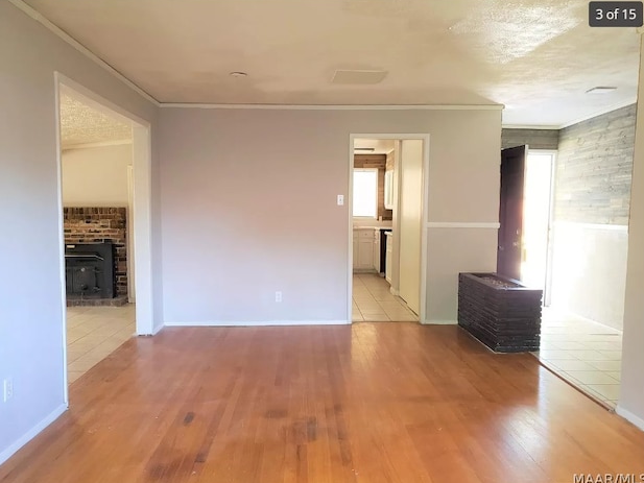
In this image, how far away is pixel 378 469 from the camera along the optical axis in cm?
215

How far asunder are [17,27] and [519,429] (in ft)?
11.8

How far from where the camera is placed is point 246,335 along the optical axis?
4.36 meters

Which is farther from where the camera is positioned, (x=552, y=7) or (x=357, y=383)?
(x=357, y=383)

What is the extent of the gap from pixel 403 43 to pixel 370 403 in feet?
7.90

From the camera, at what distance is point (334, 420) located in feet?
8.64

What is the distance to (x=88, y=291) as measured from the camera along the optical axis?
590cm

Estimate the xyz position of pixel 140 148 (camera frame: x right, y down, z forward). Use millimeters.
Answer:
(-1807, -924, 4219)

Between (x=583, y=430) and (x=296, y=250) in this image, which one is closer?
(x=583, y=430)

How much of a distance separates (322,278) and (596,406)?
271 cm

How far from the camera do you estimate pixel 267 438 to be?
2.43 metres

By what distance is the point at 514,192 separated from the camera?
523 centimetres

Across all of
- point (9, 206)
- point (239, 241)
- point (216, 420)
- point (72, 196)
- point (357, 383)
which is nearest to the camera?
point (9, 206)

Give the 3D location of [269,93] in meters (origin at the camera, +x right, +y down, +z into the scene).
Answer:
(-0.50, -1.41, 4.06)

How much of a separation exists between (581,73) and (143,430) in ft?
13.7

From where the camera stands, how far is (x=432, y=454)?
7.55 ft

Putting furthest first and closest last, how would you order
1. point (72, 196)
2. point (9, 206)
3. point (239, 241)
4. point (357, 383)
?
1. point (72, 196)
2. point (239, 241)
3. point (357, 383)
4. point (9, 206)

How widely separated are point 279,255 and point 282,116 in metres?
1.50

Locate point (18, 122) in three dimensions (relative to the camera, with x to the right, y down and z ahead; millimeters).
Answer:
(-1607, -629, 2237)

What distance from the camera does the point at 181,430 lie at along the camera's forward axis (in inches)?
98.8

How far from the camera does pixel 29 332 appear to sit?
7.81ft

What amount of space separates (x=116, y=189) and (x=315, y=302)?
3.50 m
